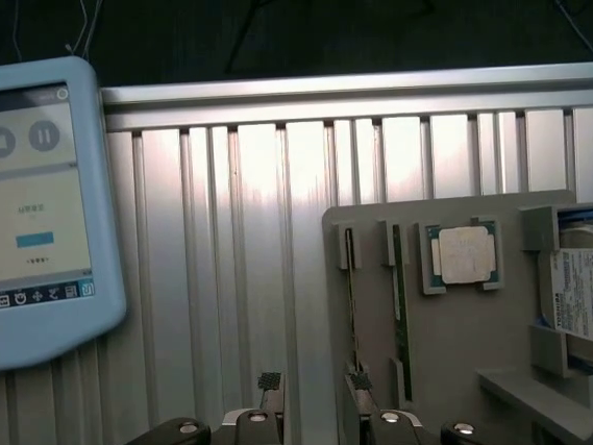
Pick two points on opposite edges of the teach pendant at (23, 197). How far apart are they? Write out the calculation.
Physical size ~ 22.6 cm
Opposite edges: (7, 66), (44, 361)
Apparent size = sqrt((44 - 7)**2 + (361 - 66)**2) = 297 px
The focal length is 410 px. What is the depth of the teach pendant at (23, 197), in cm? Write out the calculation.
Depth = focal length * physical size / apparent size = 410 * 22.6 / 297 = 31.2 cm
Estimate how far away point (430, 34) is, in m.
1.154
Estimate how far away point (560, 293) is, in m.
0.299
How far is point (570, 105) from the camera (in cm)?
34.0
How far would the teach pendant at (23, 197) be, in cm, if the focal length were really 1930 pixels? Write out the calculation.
Depth = focal length * physical size / apparent size = 1930 * 22.6 / 297 = 146.9 cm
